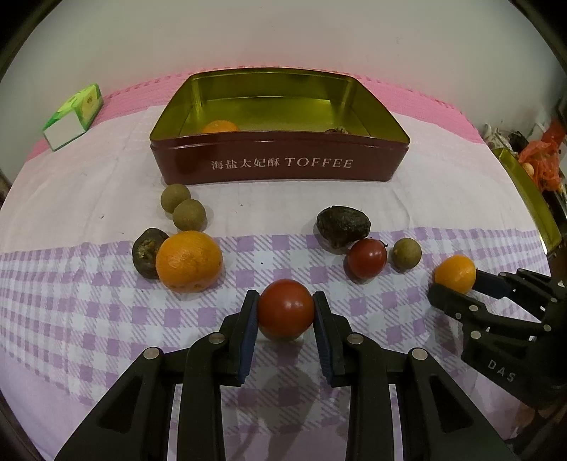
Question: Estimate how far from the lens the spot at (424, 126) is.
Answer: 299 millimetres

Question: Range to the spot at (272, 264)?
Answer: 151 millimetres

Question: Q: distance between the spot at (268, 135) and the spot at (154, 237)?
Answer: 109 millimetres

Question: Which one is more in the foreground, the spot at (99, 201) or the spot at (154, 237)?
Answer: the spot at (154, 237)

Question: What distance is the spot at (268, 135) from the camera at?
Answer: 147 millimetres

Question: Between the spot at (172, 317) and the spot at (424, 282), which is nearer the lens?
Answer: the spot at (172, 317)

